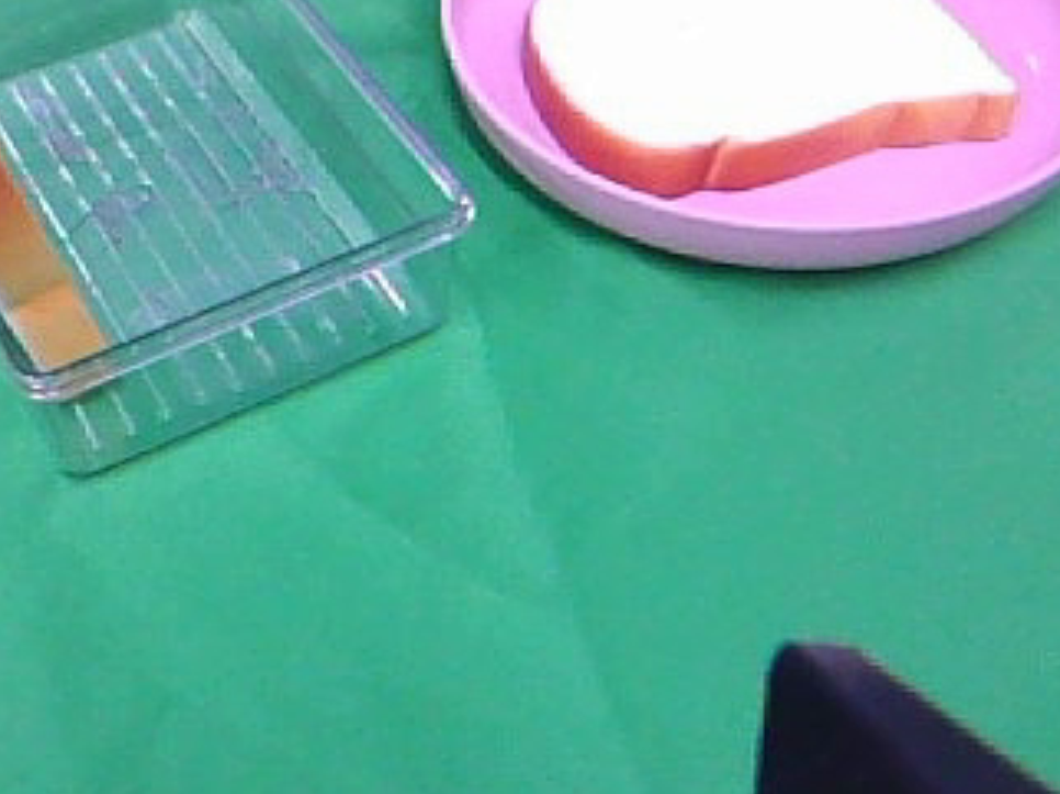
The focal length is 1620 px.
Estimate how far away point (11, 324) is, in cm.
43.3
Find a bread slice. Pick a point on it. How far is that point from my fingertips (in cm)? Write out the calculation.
Where the fingertips would meet: at (302, 767), depth ≈ 12.1 cm
Bread slice: at (758, 51), depth ≈ 51.0 cm
Ahead = object depth − fingertip depth = 51.0 − 12.1 = 38.9 cm
Right of the fingertips ≈ 14.3 cm
Down from the fingertips ≈ -12.2 cm
Distance = √(ahead² + right² + down²) = √(38.9² + 14.3² + (-12.2)²) = 43.2 cm
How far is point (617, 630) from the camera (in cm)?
40.5
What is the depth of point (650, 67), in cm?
50.9
